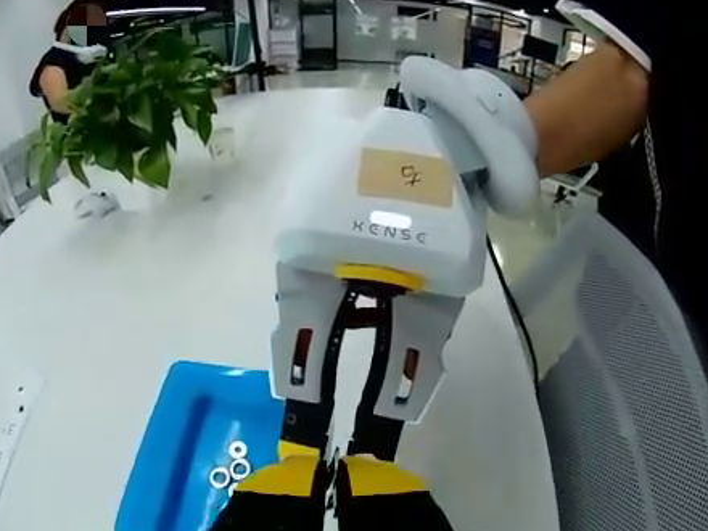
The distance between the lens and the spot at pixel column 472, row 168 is 9.4 centimetres.
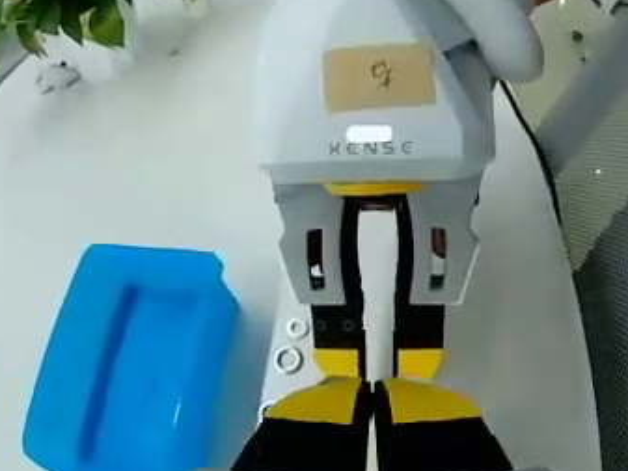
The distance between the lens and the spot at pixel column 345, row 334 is 17.3 centimetres.
